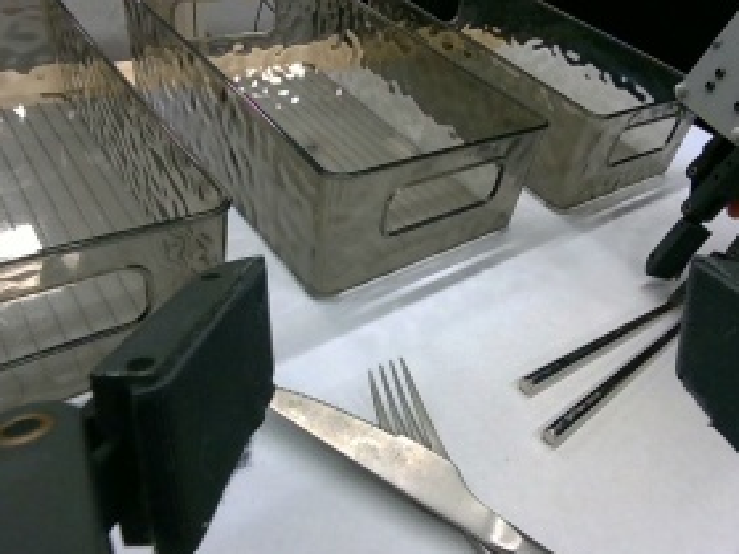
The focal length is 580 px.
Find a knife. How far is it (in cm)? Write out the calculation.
Position in the image: (390, 454)
Opposite edges: (410, 496), (436, 456)
Apparent size = √((436 − 410)² + (496 − 456)²) = 48 px
Real size ≈ 1.8 cm
Depth = focal length × real size / apparent size = 580 × 1.8 / 48 = 21.8 cm
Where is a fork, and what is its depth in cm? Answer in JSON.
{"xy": [401, 414], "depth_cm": 25.3}
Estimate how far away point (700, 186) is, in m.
0.337
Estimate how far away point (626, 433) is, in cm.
27.0
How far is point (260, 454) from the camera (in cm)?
22.4
